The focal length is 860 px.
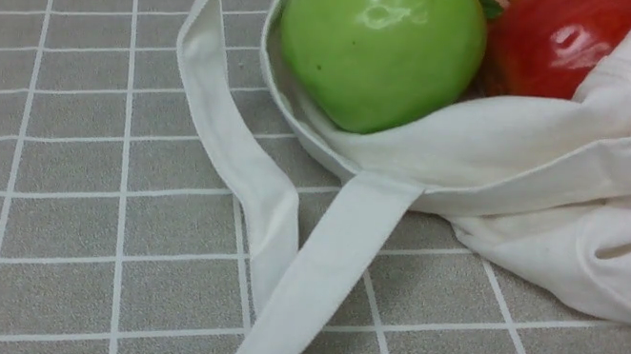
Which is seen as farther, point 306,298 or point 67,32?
point 67,32

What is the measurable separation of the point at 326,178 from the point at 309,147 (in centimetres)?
2.0

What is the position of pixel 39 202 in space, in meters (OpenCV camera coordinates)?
(-0.113, 0.010, 0.344)

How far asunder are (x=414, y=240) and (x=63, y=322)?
0.462ft

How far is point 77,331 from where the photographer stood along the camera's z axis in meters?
0.29

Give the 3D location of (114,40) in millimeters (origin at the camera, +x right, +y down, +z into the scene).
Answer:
(-105, -72, 449)

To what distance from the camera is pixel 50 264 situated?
31.8cm

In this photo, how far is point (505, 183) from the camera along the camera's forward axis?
12.19 inches

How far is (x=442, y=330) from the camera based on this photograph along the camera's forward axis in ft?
1.03

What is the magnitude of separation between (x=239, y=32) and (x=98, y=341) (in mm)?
219

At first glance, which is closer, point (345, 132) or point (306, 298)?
point (306, 298)

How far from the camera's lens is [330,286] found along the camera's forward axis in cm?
29.1

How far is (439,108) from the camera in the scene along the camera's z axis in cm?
33.4

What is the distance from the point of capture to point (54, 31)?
45.0cm

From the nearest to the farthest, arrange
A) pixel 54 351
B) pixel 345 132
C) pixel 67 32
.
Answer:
pixel 54 351 → pixel 345 132 → pixel 67 32

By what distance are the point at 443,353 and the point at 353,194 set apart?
67 millimetres

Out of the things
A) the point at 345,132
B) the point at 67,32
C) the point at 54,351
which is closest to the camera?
the point at 54,351

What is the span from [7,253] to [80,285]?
0.112ft

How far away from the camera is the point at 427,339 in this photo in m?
0.31

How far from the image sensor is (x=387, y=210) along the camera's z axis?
31.8 centimetres

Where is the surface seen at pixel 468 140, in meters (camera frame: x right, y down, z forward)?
(0.053, -0.013, 0.310)

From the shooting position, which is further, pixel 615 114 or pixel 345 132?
pixel 345 132
